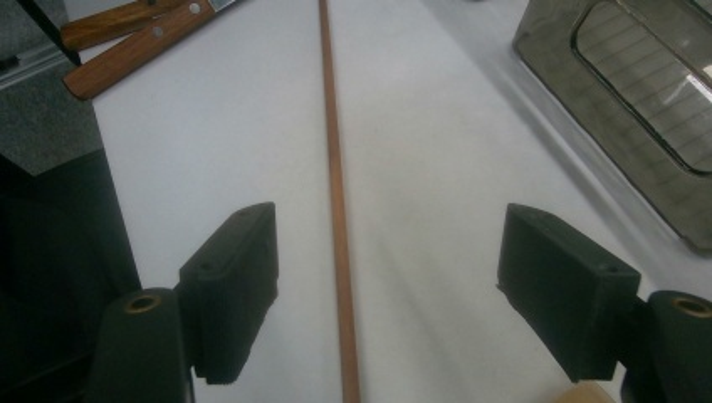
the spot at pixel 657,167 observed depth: 6 inches
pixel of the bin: 637,108
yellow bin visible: 0
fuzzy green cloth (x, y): not in frame
